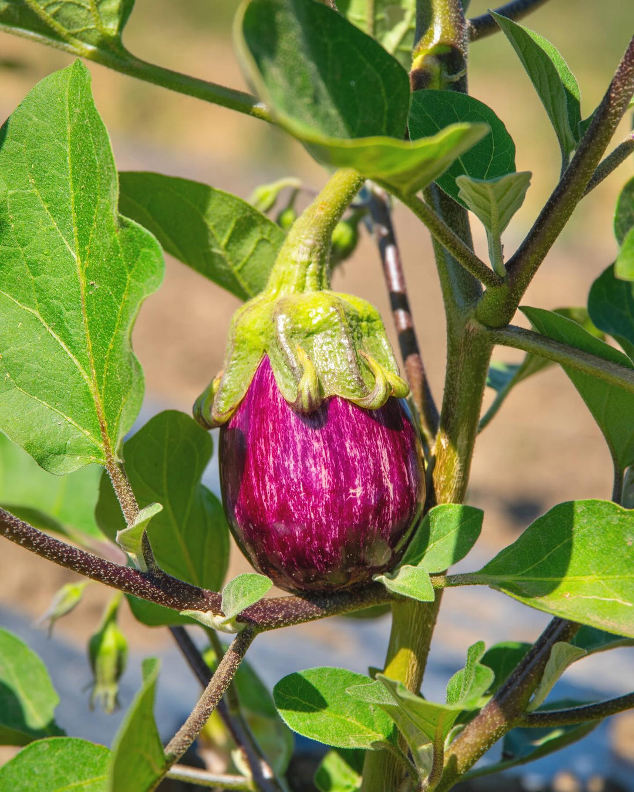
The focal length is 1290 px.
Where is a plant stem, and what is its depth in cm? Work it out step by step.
Position in the image: (403, 315)
Endpoints: (374, 187), (426, 455)
Apparent span = sqrt((426 - 374)^2 + (455 - 187)^2) = 273 px
Physical span ≈ 11.6 cm
Distance from the camera = focal length * physical span / apparent span = 1290 * 11.6 / 273 = 54.8 cm
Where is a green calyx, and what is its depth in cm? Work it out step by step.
Position in the image: (306, 328)
Endpoints: (287, 399), (353, 171)
Apparent span = sqrt((353 - 287)^2 + (399 - 171)^2) = 237 px
Physical span ≈ 8.1 cm
Distance from the camera = focal length * physical span / apparent span = 1290 * 8.1 / 237 = 44.1 cm
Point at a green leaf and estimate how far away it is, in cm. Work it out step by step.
Position in the image: (182, 502)
Endpoints: (160, 413), (187, 622)
Apparent span = sqrt((187 - 160)^2 + (622 - 413)^2) = 211 px
Physical span ≈ 8.2 cm
Distance from the camera = focal length * physical span / apparent span = 1290 * 8.2 / 211 = 50.1 cm
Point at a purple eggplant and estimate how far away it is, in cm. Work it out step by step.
Position in the image: (319, 486)
Endpoints: (229, 418), (403, 550)
Apparent span = sqrt((403 - 229)^2 + (550 - 418)^2) = 218 px
Physical span ≈ 7.1 cm
Distance from the camera = focal length * physical span / apparent span = 1290 * 7.1 / 218 = 42.0 cm
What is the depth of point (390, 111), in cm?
35.5
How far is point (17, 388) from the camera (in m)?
0.422
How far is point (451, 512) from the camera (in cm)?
42.3
